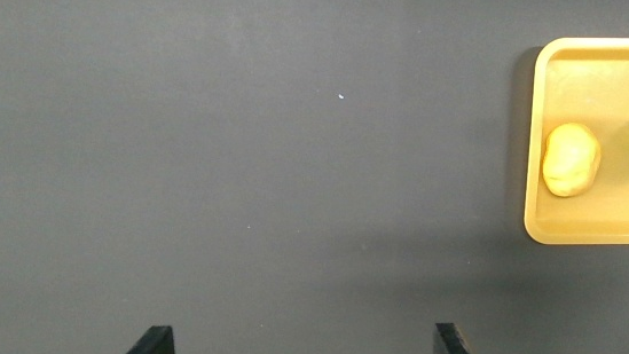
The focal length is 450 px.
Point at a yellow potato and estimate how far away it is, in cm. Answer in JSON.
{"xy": [573, 146], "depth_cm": 54.2}
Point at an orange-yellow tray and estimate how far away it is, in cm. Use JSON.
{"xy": [608, 84], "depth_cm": 57.3}
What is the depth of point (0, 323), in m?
0.630
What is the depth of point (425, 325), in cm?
63.3
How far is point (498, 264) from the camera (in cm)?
61.8
